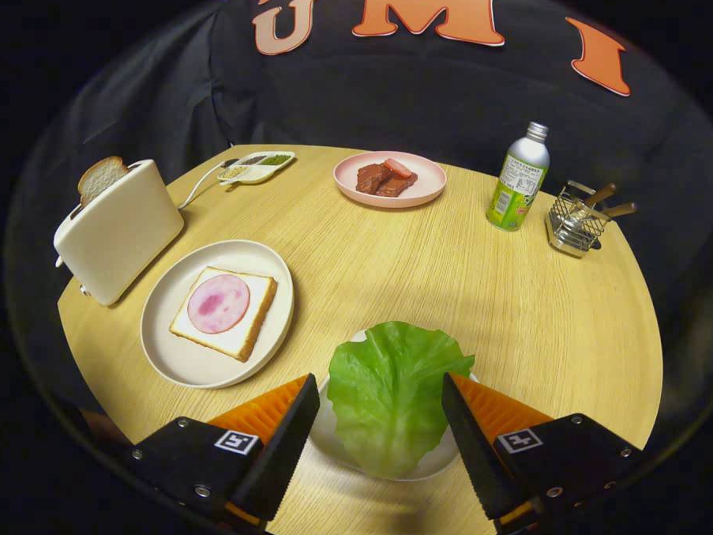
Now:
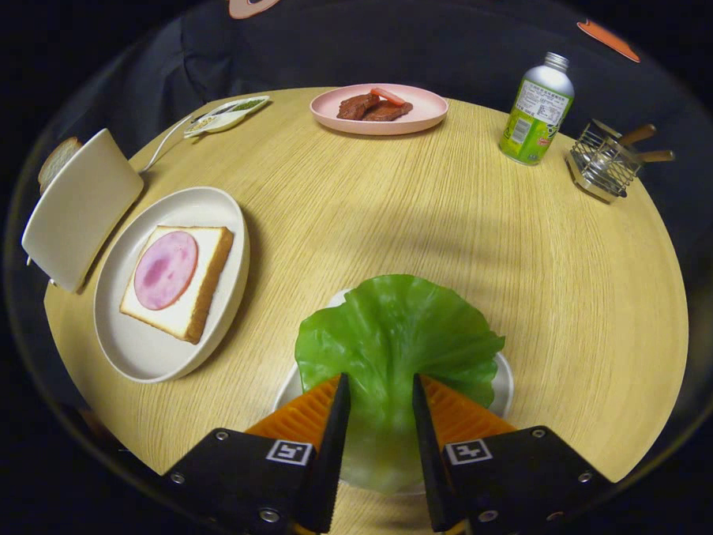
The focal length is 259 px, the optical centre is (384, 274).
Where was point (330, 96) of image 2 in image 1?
[349, 162]
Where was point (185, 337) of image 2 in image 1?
[237, 356]
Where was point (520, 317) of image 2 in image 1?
[491, 351]
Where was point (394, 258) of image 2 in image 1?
[398, 310]
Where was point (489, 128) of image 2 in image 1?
[479, 197]
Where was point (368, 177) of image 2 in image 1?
[381, 245]
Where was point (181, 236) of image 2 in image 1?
[233, 279]
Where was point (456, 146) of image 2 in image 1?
[451, 217]
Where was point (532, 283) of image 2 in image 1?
[501, 327]
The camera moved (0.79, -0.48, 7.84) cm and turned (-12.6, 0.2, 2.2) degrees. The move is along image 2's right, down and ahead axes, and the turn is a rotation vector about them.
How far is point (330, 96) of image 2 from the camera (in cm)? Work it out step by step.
Same point in image 1: (349, 162)
Lens distortion: too large to triangulate
Depth by eye ≈ 32.1 cm
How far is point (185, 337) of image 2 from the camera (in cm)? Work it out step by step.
Same point in image 1: (237, 356)
Lens distortion: too large to triangulate
Depth by eye ≈ 13.9 cm
